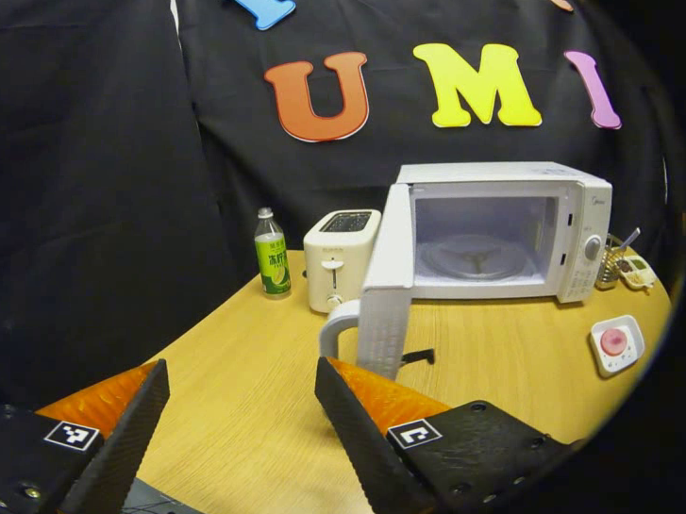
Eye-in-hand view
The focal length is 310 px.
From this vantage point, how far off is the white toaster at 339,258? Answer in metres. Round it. 0.49 metres.
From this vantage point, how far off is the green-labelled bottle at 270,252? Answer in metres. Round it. 0.56 metres.
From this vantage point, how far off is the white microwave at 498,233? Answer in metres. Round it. 0.64 metres.
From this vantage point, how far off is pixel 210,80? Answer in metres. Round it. 0.71 metres.
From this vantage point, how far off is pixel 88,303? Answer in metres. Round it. 0.56 metres.
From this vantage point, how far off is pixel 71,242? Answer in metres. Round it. 0.50 metres.
